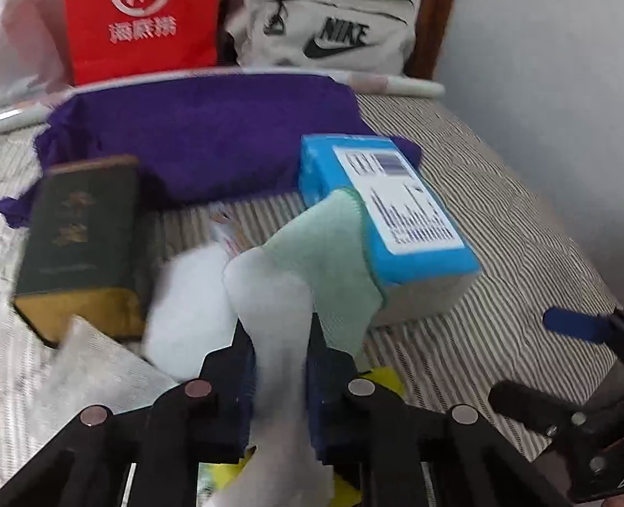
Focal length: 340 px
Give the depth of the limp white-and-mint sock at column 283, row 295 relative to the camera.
About 4.6 in.
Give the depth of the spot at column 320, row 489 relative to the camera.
About 4.6 in.
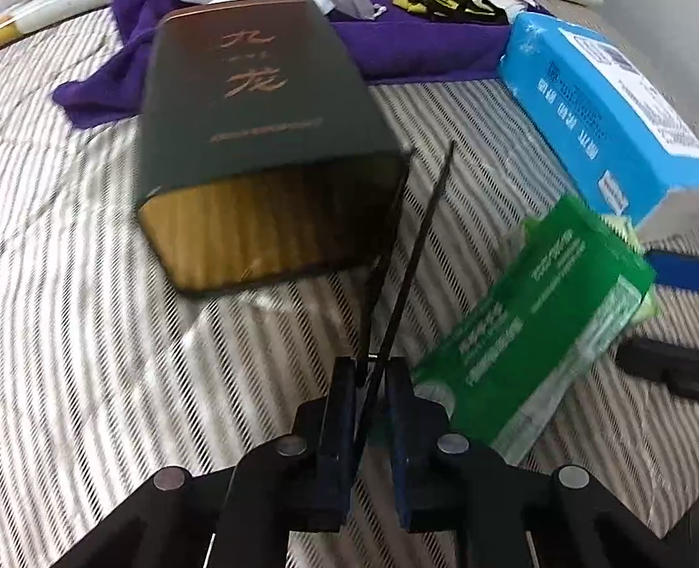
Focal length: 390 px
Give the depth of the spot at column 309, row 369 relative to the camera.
About 5.4 in.
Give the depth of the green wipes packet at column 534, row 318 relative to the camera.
About 5.2 in.
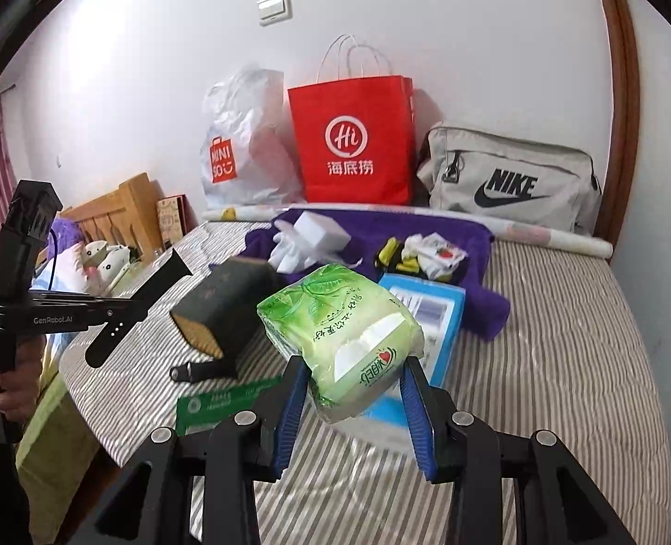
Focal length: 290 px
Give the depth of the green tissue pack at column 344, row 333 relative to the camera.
About 4.6 in.
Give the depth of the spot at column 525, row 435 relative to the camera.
About 7.0 in.
